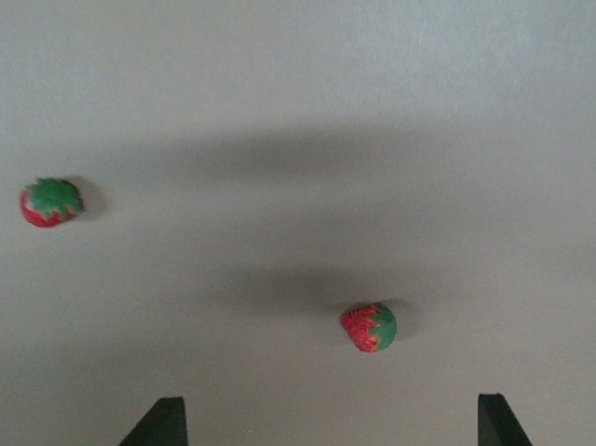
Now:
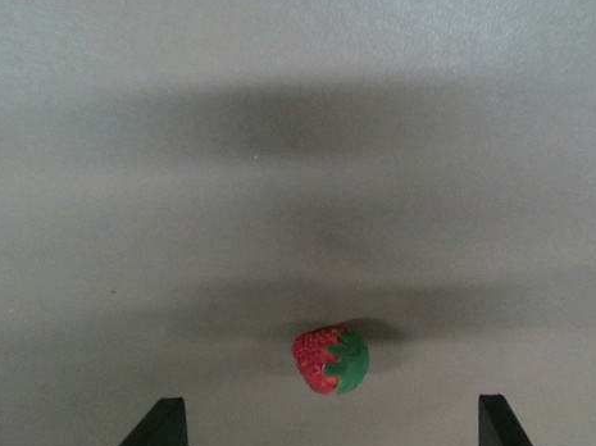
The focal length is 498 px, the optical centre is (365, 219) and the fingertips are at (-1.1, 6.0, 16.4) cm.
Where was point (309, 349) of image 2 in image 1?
[355, 318]
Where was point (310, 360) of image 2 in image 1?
[357, 326]
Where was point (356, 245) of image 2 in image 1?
[375, 241]
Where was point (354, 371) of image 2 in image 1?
[388, 332]
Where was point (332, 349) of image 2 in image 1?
[372, 317]
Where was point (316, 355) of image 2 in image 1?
[362, 322]
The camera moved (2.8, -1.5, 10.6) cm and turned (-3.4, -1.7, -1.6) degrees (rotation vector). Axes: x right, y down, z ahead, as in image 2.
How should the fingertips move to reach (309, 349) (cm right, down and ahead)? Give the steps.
Same point in image 1: (355, 318)
Lens distortion: small
With the camera's turn undone = (355, 318) rotated by (3.4, 1.7, 1.6) degrees = (367, 287)
Shift in y = 287 - 349 = -62 px
Pixels from centre = 287 - 219 = 68 px
Depth = (focal length × move down - pixels from centre × move ahead) / shift = (498 × (-1.5) - 68 × 10.6) / (-62) = (-747 - 720.8) / (-62) = -1467.8 / (-62) = 23.7 cm
Right of the camera = (x - centre x) × depth / focal length = (309 - 365) × 23.7 / 498 = -2.7 cm
Down from the camera = (y - centre y) × depth / focal length = (349 - 219) × 23.7 / 498 = 6.2 cm
From the fingertips = (right, down, depth) - fingertips = (-2.7, 6.2, 23.7) - (-1.1, 6.0, 16.4) = (-1.6, 0.2, 7.3) cm
Is that point where the fingertips would close? no
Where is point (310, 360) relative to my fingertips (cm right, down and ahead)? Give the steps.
Same point in image 1: (357, 326)
Lens distortion: small
With the camera's turn undone = (357, 326) rotated by (3.4, 1.7, 1.6) degrees = (369, 295)
Shift in y = 295 - 360 = -65 px
Pixels from centre = 295 - 219 = 76 px
Depth = (focal length × move down - pixels from centre × move ahead) / shift = (498 × (-1.5) - 76 × 10.6) / (-65) = (-747 - 805.6) / (-65) = -1552.6 / (-65) = 23.9 cm
Right of the camera = (x - centre x) × depth / focal length = (310 - 365) × 23.9 / 498 = -2.6 cm
Down from the camera = (y - centre y) × depth / focal length = (360 - 219) × 23.9 / 498 = 6.8 cm
From the fingertips = (right, down, depth) - fingertips = (-2.6, 6.8, 23.9) - (-1.1, 6.0, 16.4) = (-1.5, 0.8, 7.5) cm
Is that point where the fingertips would close? no
